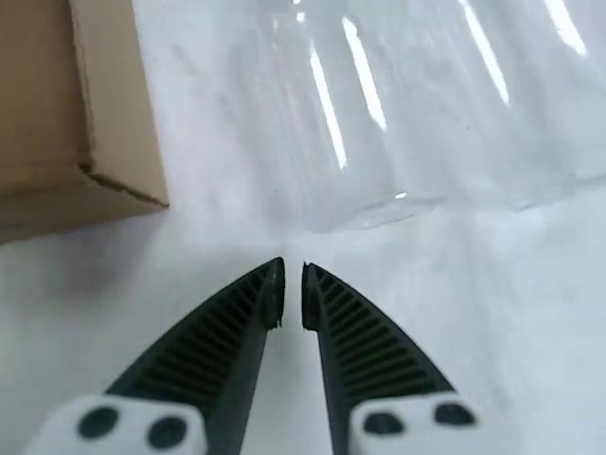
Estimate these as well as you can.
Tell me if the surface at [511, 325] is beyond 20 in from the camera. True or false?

false

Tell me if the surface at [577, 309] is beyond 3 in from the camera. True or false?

true

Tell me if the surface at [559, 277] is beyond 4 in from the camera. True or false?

true

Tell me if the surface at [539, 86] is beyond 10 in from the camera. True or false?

false

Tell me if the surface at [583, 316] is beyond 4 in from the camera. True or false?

true

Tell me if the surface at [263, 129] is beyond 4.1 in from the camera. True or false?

true

